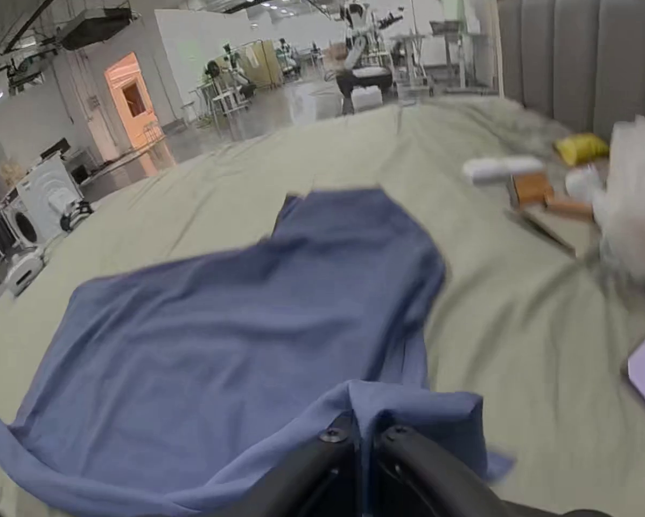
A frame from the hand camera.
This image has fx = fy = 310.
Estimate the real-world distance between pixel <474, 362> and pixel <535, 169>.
38.0 cm
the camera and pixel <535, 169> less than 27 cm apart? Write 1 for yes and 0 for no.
0
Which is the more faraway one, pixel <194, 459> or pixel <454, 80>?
Pixel <454, 80>
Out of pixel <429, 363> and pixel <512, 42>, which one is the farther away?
Pixel <512, 42>
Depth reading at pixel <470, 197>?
41.0 cm
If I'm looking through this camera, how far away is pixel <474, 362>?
22.8 cm
